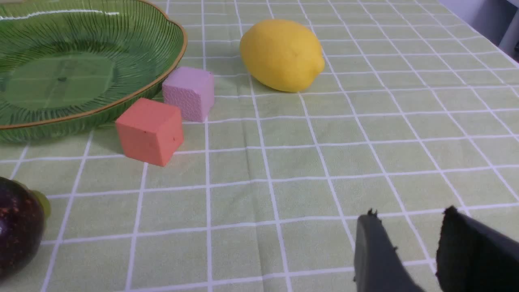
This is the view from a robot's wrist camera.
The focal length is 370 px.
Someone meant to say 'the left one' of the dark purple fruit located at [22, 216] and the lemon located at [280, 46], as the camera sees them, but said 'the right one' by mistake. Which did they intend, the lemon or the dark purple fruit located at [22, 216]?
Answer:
The dark purple fruit
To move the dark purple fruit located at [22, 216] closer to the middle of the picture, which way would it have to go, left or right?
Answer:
Right
